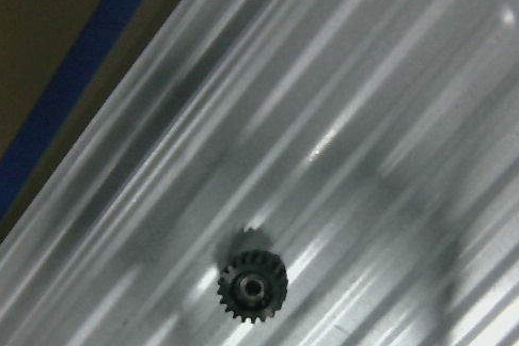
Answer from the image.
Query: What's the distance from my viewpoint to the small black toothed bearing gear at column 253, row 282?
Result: 6.0 in from the camera.
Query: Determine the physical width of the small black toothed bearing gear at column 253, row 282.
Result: Somewhere near 0.8 in.
